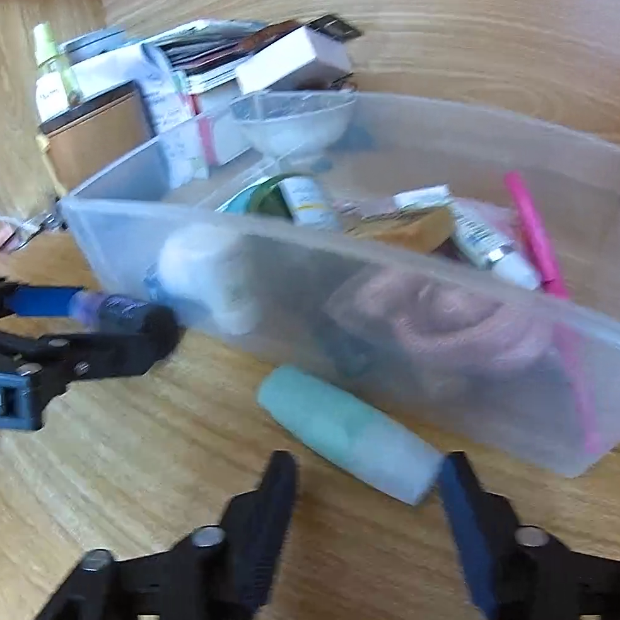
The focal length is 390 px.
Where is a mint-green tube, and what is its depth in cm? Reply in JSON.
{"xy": [349, 431], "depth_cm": 12.3}
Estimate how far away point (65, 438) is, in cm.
14.3
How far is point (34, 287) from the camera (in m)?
0.160
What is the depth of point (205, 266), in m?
0.126
